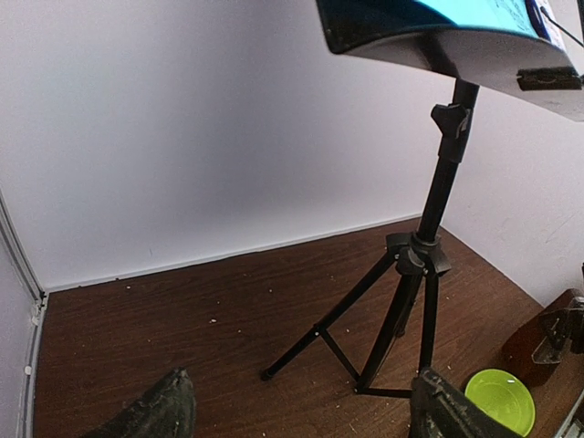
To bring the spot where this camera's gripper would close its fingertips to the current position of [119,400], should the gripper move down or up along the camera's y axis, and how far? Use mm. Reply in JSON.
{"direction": "down", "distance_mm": 216}

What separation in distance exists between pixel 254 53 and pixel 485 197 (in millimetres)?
763

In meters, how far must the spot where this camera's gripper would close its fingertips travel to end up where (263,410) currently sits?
0.38

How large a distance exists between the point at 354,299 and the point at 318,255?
417 millimetres

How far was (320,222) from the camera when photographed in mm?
813

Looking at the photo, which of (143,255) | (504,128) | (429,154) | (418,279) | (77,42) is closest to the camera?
(418,279)

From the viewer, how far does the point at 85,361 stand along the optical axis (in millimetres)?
414

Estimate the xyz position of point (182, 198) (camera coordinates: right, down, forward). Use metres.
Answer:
(-0.248, -0.062, 0.612)

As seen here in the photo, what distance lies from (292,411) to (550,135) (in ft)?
2.82

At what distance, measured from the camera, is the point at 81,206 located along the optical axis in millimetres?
514

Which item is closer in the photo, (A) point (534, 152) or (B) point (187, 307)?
(B) point (187, 307)

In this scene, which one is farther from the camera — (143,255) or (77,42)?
(143,255)

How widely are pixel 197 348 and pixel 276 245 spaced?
1.129 feet

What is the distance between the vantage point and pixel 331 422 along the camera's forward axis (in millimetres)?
394

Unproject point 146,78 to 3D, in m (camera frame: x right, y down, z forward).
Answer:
(-0.276, -0.268, 0.462)

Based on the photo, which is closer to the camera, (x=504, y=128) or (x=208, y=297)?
(x=208, y=297)

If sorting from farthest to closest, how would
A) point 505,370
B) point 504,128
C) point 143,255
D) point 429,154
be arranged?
1. point 429,154
2. point 504,128
3. point 143,255
4. point 505,370

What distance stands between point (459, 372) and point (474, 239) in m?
0.55

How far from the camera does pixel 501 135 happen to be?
2.392 ft

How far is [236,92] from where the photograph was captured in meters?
0.55

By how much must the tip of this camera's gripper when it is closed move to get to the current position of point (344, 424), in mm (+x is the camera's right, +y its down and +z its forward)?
(65, 240, 298)

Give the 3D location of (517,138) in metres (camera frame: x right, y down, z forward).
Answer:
(0.606, -0.250, 0.683)

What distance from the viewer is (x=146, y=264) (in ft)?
2.11

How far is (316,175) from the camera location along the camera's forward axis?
0.73m

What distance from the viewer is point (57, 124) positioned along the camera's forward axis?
41.9 centimetres

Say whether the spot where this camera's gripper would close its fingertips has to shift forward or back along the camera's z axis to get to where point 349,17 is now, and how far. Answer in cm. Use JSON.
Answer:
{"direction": "back", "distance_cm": 4.2}

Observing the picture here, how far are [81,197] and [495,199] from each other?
3.477 ft
